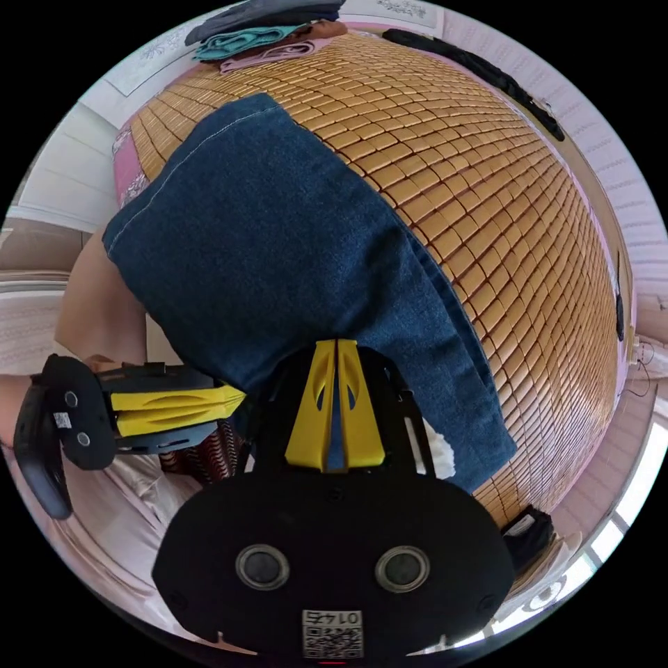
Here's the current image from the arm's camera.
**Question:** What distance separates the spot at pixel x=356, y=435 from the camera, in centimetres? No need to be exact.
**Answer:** 7 centimetres

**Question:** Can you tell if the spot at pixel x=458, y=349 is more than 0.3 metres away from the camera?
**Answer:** no

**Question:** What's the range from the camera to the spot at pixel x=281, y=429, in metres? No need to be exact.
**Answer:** 0.07 metres

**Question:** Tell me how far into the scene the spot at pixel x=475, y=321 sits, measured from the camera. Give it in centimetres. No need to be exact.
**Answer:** 20 centimetres

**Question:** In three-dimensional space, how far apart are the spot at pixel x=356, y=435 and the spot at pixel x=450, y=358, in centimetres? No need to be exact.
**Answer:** 15 centimetres

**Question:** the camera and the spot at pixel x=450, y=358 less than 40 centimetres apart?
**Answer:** yes

